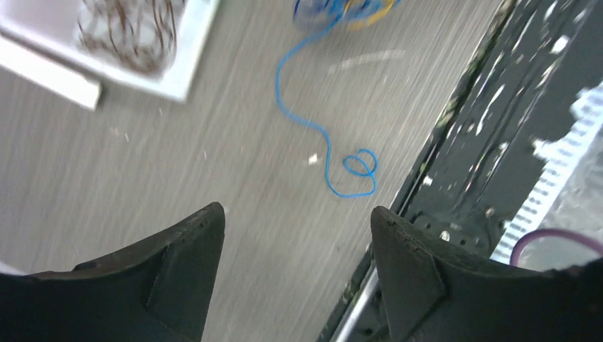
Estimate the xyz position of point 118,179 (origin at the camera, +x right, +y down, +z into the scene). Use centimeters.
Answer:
(-22.7, 0.9, 38.0)

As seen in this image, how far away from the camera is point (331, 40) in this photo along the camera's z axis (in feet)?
1.060

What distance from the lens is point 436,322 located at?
0.253ft

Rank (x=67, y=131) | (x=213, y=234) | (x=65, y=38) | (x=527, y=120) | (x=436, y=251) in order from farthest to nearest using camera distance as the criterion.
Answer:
(x=67, y=131) → (x=65, y=38) → (x=527, y=120) → (x=213, y=234) → (x=436, y=251)

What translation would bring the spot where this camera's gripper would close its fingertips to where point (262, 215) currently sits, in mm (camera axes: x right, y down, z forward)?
(-44, 32, 212)

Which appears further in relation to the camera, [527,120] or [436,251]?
[527,120]

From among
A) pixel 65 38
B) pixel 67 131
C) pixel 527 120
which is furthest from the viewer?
pixel 67 131

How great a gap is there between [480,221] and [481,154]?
0.231 feet

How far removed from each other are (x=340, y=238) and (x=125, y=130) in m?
0.288

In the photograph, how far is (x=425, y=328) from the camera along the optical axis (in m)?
0.084

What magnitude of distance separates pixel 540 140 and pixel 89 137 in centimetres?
50.9

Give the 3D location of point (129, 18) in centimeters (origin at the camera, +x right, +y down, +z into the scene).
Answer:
(-19.4, -17.3, 34.2)

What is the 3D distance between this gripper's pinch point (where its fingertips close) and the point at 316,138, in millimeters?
200

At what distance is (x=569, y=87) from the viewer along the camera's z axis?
0.297 m

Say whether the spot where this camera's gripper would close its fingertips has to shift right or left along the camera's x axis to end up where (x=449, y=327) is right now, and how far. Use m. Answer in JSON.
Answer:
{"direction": "right", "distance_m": 0.037}

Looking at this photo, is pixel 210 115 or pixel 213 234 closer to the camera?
pixel 213 234

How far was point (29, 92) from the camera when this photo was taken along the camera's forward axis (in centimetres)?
37.8

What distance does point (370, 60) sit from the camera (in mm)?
321

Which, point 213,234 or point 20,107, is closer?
point 213,234

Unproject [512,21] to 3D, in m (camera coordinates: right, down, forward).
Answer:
(0.207, -0.148, 0.298)

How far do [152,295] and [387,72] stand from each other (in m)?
0.306

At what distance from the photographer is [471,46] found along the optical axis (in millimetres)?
306

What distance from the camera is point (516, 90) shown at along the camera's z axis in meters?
0.305

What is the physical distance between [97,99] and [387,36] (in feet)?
1.119

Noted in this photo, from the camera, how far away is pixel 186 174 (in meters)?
0.367

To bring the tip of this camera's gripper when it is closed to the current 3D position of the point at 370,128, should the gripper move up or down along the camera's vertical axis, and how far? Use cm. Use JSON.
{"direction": "up", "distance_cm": 6.5}

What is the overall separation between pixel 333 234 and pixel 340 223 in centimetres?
1.5
